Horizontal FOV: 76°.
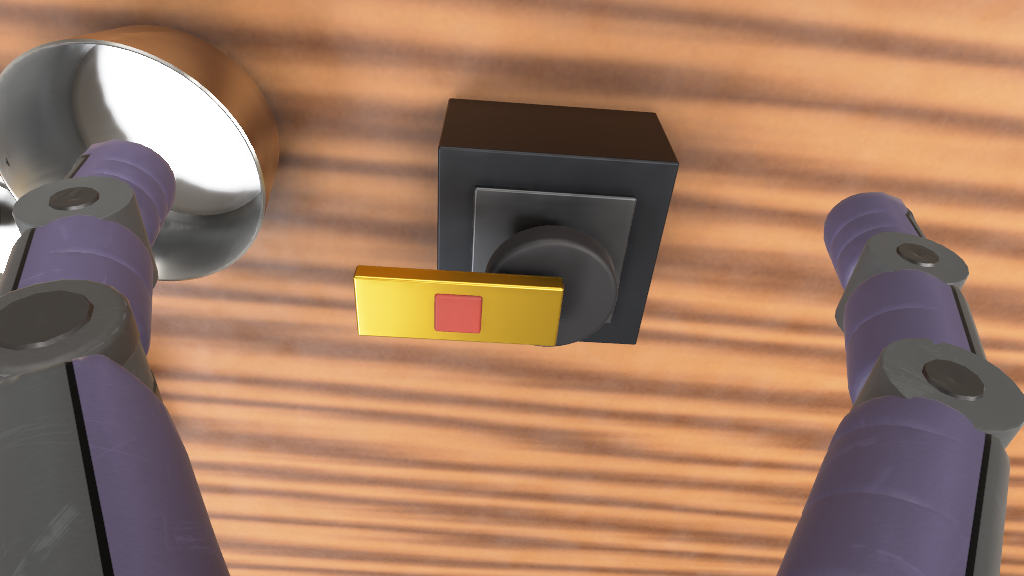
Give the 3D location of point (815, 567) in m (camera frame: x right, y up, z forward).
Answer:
(0.030, -0.028, 0.066)

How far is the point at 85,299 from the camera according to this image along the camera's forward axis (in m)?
0.09

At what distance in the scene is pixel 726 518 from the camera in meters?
0.82

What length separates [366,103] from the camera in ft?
1.66

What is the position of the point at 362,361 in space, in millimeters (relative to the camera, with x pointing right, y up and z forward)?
(-150, -74, 663)

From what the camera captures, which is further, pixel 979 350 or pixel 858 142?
pixel 858 142

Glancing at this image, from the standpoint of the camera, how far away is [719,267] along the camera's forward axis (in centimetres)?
59.5

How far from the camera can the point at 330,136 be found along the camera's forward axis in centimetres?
52.2

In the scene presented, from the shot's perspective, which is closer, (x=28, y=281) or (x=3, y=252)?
(x=28, y=281)

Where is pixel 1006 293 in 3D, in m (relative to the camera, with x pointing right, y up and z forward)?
(0.457, -0.005, 0.612)

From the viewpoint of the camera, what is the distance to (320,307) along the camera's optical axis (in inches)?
24.50

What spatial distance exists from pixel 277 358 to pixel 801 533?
2.119 feet

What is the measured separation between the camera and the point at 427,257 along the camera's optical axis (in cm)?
58.9

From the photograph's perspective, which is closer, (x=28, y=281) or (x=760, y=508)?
(x=28, y=281)

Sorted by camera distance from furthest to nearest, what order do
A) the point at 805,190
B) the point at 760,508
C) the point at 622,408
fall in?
the point at 760,508, the point at 622,408, the point at 805,190

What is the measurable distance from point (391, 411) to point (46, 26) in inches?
17.46

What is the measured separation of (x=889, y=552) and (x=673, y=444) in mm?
702

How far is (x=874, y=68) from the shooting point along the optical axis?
490 mm

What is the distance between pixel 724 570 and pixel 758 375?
1.174 feet

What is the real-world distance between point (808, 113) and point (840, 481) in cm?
50.0

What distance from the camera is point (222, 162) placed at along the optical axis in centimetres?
52.9

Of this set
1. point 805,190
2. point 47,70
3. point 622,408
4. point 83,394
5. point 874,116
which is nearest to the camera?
point 83,394

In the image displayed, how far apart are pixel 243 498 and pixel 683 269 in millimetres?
581
